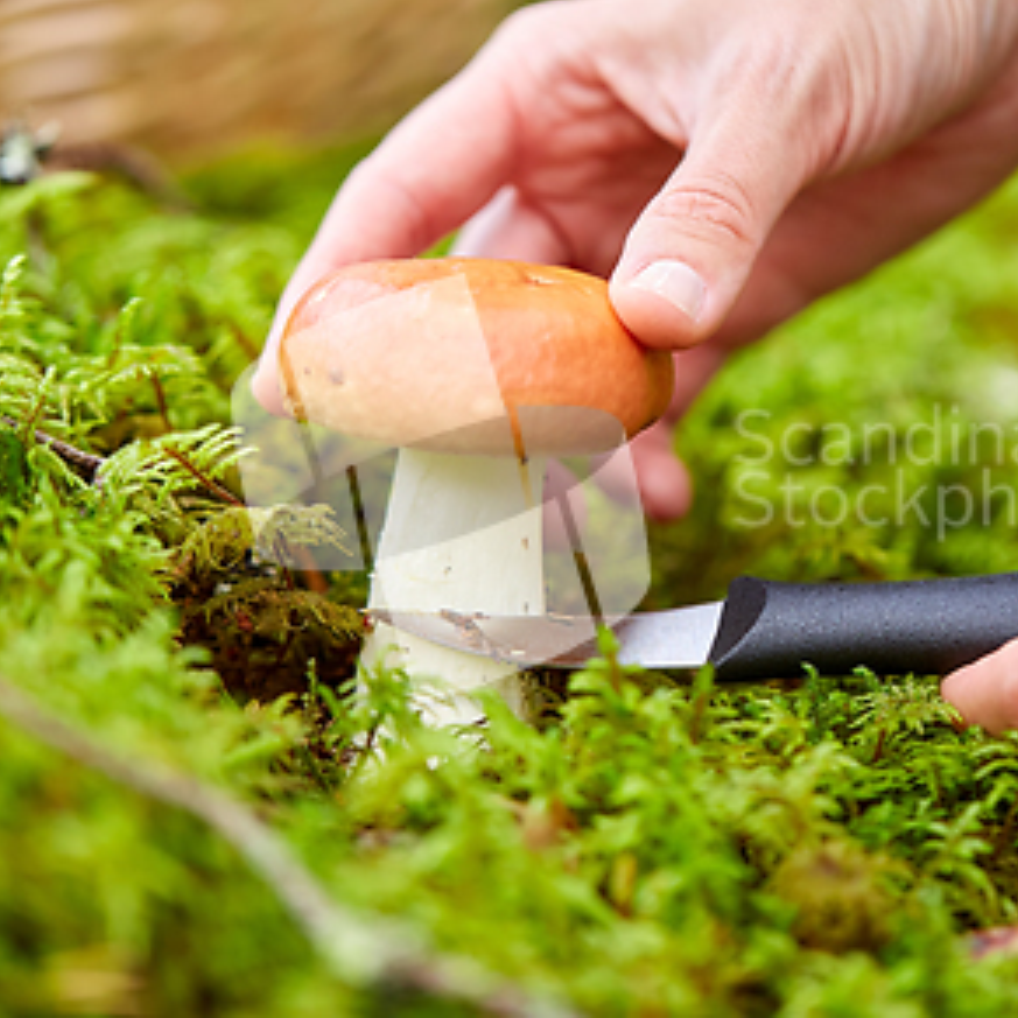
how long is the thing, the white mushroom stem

5.3 centimeters

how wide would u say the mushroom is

6.5 centimeters

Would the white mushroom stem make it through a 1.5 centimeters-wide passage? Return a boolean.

false

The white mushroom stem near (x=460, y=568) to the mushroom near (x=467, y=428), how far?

4.0 centimeters

